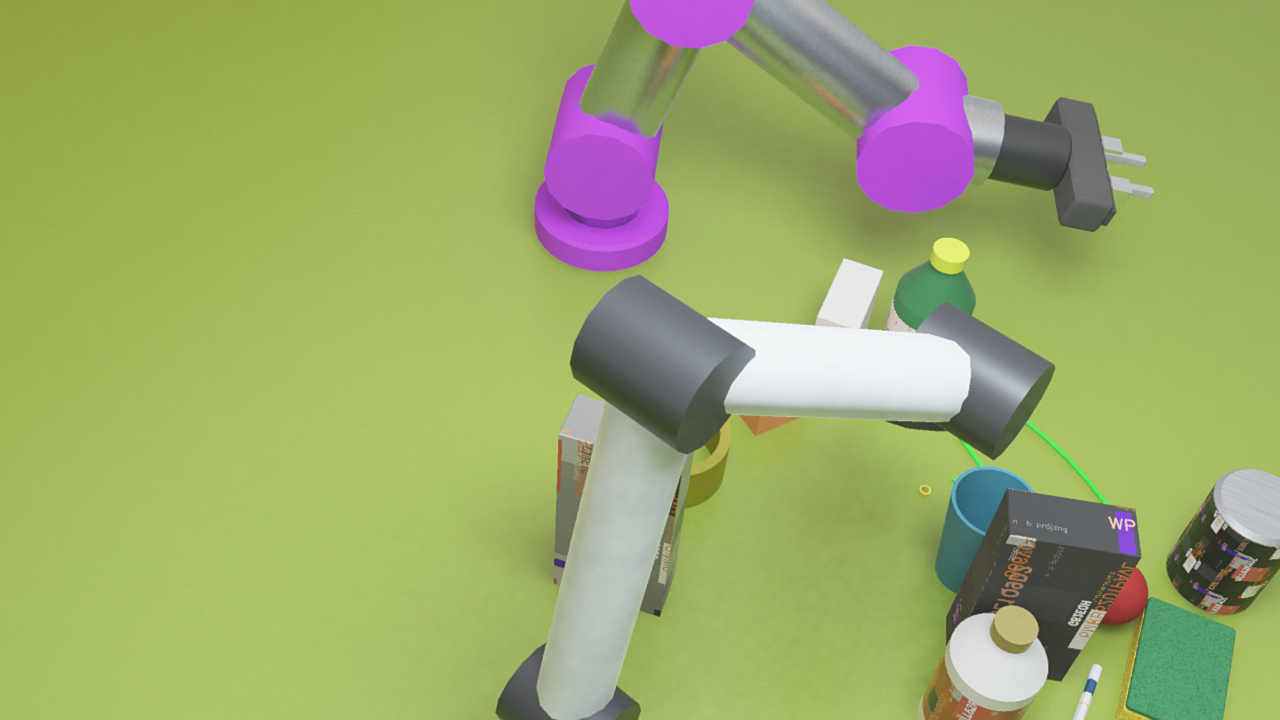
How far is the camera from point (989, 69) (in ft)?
5.12

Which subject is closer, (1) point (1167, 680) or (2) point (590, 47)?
(1) point (1167, 680)

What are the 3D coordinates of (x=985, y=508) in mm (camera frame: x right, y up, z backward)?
(281, -121, -1064)

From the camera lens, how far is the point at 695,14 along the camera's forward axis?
1.07 meters

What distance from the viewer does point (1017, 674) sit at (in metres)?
0.90

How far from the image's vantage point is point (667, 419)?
2.076ft

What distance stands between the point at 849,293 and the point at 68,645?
27.67 inches

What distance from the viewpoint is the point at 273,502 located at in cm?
108.6

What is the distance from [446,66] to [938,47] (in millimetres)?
592

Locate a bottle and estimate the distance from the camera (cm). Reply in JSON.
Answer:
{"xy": [987, 669], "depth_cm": 89.9}

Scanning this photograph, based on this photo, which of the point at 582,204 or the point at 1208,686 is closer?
the point at 1208,686

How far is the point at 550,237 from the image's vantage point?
1.28 meters

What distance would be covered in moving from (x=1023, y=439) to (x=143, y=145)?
936mm

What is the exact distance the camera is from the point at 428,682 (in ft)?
3.24

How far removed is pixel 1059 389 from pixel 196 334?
0.81m

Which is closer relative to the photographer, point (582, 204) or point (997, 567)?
point (997, 567)

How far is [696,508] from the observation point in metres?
1.11

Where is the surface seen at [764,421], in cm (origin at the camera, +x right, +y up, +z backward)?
(11.0, -5.4, -115.5)
